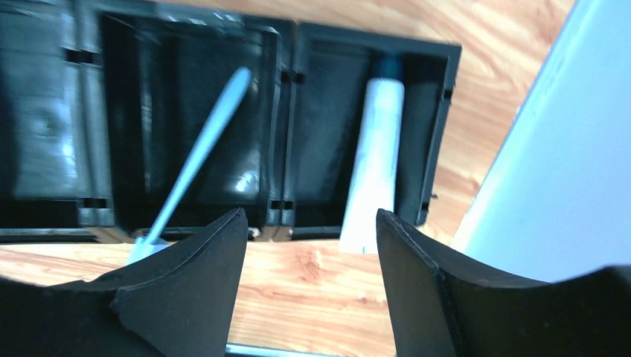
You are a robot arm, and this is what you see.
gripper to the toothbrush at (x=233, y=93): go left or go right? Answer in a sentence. To center on the toothbrush at (x=233, y=93), the arm must translate left.
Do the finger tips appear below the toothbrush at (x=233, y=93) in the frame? Yes.
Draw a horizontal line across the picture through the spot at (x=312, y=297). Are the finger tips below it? No.
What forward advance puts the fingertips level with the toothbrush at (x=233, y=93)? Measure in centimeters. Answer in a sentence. Projected onto the approach axis, the distance from the fingertips to the toothbrush at (x=233, y=93) comes to 13.5 centimetres.
